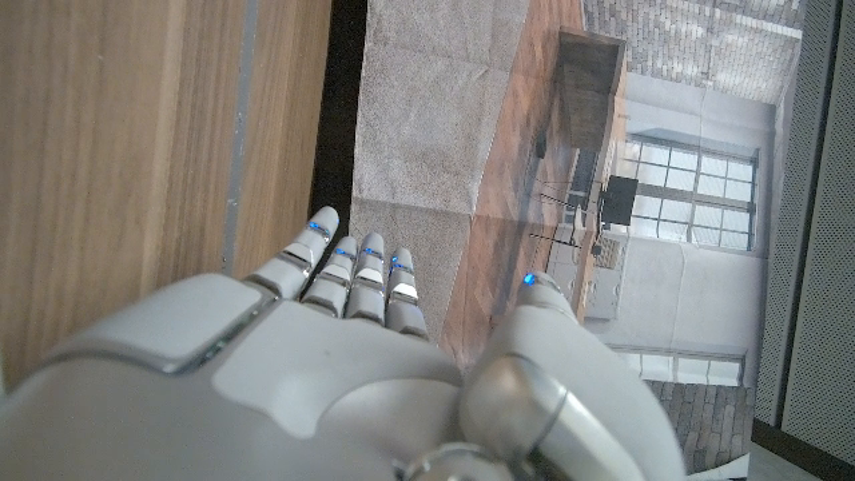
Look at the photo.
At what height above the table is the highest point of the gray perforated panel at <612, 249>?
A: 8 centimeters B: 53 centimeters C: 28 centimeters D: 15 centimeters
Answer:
B
